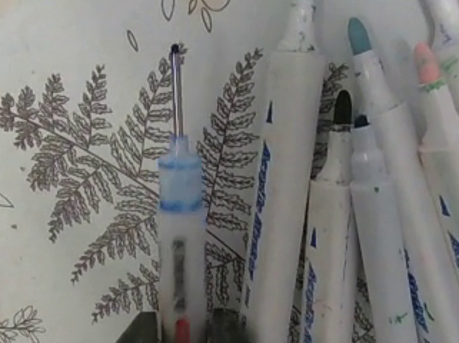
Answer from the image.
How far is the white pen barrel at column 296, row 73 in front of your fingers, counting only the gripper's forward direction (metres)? 0.029 metres
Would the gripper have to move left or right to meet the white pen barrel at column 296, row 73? Right
